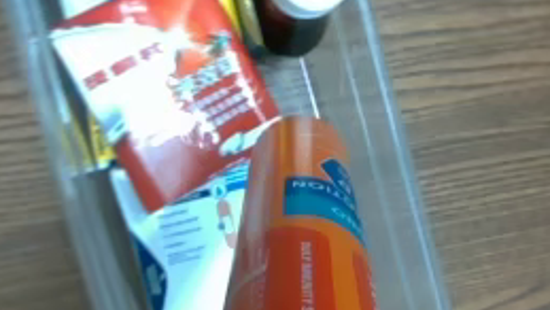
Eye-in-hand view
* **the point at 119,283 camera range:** 0.361 metres
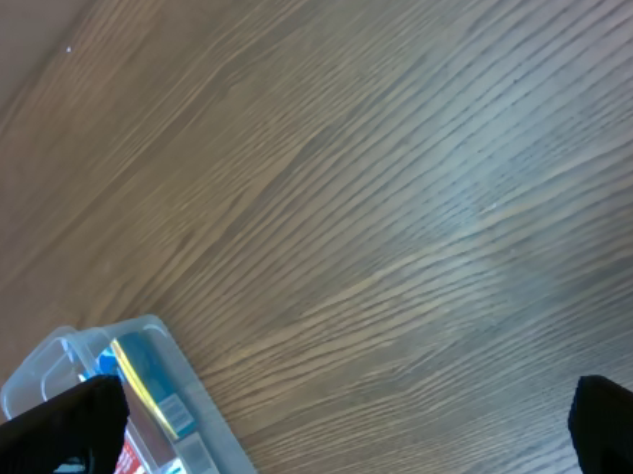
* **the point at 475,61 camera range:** 0.325 metres
